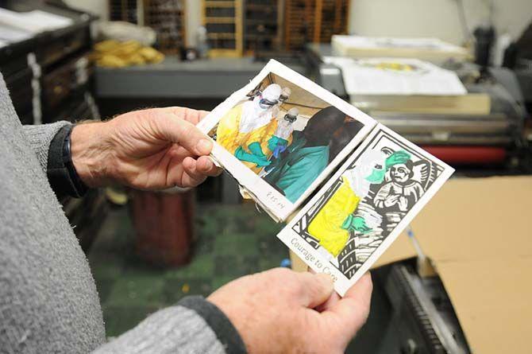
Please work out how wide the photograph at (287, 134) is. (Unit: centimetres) 11.8
